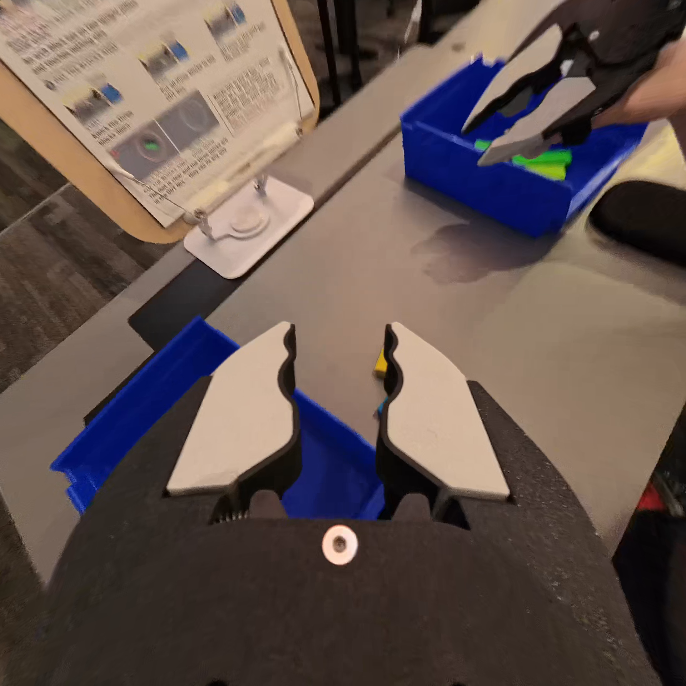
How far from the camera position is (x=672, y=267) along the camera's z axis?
1.298 ft

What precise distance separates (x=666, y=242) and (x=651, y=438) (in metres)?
0.273

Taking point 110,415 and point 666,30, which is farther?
point 110,415

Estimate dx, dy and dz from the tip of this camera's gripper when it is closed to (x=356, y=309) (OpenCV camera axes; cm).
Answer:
(2.2, -4.3, 29.5)

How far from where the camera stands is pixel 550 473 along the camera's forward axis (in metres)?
0.066

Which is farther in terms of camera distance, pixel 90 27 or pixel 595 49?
pixel 90 27

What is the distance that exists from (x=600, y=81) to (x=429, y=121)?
33.4cm

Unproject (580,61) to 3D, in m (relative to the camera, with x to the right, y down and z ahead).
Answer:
(0.195, -0.231, 0.236)

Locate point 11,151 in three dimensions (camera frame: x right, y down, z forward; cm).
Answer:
(-273.8, -158.2, 237.5)

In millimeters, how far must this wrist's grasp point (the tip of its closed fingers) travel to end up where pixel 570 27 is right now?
329

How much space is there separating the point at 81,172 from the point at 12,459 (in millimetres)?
420

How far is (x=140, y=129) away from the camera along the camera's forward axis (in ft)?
1.028

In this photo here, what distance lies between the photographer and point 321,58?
2.243 meters

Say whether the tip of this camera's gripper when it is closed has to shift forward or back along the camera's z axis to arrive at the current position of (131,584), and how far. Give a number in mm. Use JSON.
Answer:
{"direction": "back", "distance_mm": 100}

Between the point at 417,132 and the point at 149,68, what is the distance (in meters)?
0.355

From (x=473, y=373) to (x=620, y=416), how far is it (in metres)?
0.163

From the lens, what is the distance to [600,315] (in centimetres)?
38.3

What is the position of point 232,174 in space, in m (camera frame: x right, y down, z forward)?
(-0.148, -0.225, 0.384)

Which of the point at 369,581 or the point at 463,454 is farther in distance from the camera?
the point at 463,454

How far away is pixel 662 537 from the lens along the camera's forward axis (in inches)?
14.67

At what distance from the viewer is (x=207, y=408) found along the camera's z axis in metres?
0.080

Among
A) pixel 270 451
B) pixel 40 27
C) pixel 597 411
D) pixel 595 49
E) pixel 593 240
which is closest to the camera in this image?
pixel 270 451

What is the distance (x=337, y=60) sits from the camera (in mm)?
2171

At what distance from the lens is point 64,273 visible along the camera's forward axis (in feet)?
5.416

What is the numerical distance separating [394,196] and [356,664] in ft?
1.921

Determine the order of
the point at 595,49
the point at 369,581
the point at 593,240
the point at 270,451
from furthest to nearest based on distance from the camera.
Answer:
the point at 593,240 → the point at 595,49 → the point at 270,451 → the point at 369,581

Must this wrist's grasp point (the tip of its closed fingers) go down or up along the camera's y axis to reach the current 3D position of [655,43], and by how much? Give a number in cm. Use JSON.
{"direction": "up", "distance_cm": 20.7}
